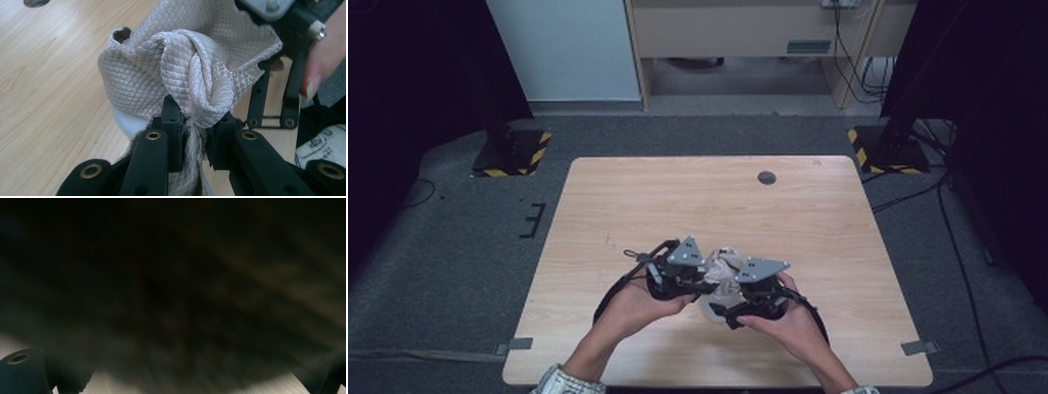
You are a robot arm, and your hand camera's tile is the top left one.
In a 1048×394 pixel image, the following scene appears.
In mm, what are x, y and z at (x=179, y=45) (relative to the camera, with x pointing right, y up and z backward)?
(3, 27, -90)

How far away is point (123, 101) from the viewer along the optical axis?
129mm

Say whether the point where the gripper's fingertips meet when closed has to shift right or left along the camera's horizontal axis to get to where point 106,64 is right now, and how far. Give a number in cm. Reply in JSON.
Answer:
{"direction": "left", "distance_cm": 5.2}

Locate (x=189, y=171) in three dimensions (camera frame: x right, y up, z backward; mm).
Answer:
(8, -34, -82)

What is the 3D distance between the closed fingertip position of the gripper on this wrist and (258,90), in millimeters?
56

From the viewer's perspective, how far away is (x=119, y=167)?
0.066 meters

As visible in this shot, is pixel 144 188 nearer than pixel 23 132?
Yes

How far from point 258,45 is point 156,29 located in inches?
2.26

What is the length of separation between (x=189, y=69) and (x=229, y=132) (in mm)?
38

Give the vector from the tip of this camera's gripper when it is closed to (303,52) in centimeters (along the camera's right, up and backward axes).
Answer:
(7.6, 3.6, -0.3)

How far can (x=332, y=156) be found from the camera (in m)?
0.244

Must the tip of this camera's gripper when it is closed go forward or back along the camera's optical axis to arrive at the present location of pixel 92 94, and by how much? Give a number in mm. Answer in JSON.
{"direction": "forward", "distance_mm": 143}

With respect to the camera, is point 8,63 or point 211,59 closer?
point 211,59

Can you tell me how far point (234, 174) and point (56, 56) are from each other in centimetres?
31.5

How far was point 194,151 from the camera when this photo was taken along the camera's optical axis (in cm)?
8.4

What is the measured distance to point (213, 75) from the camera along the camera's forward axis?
0.093 m

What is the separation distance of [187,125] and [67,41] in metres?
0.303

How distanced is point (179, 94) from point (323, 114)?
0.331m

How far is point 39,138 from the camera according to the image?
223 mm

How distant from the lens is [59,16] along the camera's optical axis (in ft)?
1.070

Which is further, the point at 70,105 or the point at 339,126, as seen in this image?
the point at 339,126

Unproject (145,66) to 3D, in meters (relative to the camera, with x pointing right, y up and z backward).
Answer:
(-0.015, 0.018, -0.101)

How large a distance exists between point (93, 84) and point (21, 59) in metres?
0.130

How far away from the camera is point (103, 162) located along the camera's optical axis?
62mm

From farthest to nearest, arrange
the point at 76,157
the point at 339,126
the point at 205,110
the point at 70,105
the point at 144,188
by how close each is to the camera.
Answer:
the point at 339,126
the point at 70,105
the point at 76,157
the point at 205,110
the point at 144,188

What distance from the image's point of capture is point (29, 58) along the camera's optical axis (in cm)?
28.0

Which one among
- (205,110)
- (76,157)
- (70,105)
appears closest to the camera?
(205,110)
